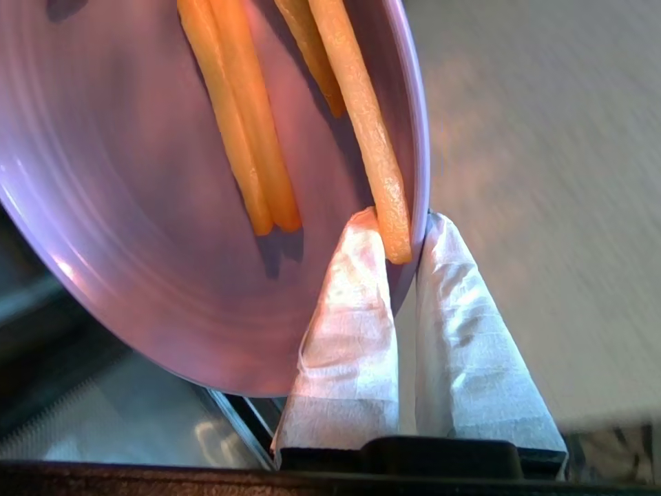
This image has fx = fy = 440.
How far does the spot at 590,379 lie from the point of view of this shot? 23.9 centimeters.
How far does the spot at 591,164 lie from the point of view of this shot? 19.2 centimeters.
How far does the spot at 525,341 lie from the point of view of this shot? 24.9 centimeters.
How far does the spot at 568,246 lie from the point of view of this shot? 21.3 centimeters.
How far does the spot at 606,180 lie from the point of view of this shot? 19.1 centimeters.
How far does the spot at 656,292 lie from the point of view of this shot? 20.1 centimeters.
